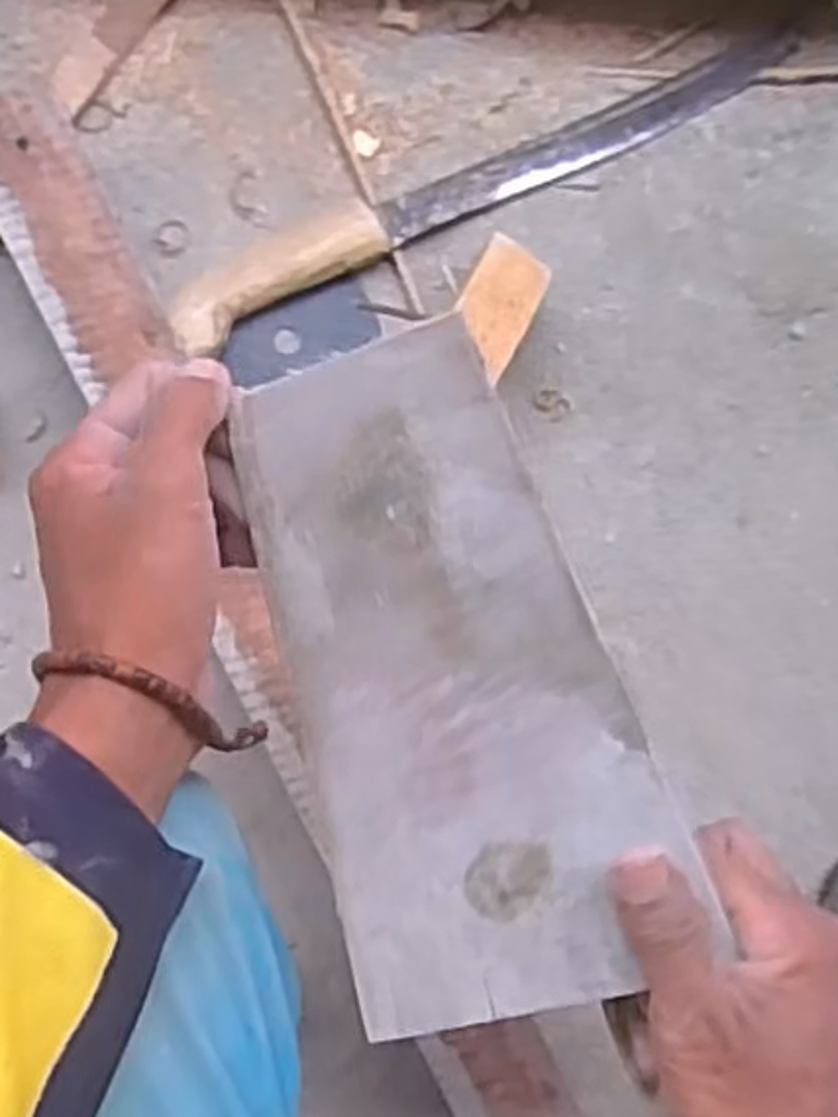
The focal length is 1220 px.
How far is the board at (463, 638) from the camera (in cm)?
38.1
